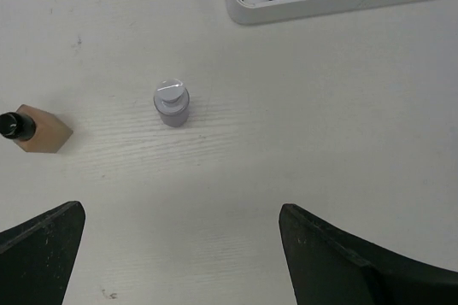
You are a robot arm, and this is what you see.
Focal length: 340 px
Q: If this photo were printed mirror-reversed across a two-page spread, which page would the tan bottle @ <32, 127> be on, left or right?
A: Right
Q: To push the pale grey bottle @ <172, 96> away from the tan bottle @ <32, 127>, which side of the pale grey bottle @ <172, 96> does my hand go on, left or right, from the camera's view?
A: Left
